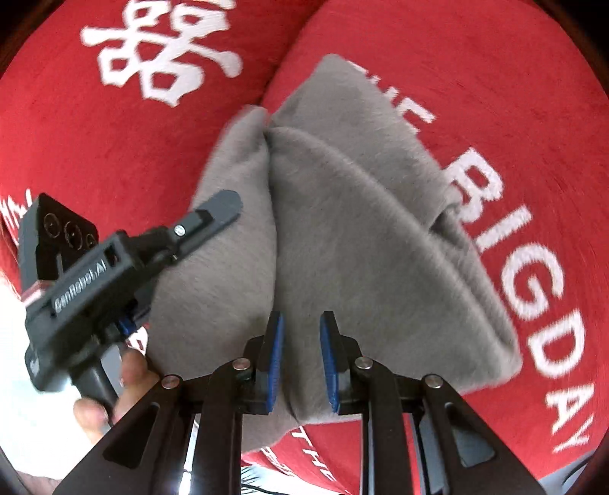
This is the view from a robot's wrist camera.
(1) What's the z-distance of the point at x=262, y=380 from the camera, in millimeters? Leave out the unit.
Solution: 71
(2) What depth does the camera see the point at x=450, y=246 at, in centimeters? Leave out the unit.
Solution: 10.0
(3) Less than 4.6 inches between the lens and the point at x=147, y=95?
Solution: no
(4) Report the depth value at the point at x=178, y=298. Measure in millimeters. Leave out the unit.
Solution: 118
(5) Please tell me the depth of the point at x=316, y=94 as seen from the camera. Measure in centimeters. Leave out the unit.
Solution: 15.4
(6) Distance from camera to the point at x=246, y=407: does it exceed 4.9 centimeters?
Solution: yes
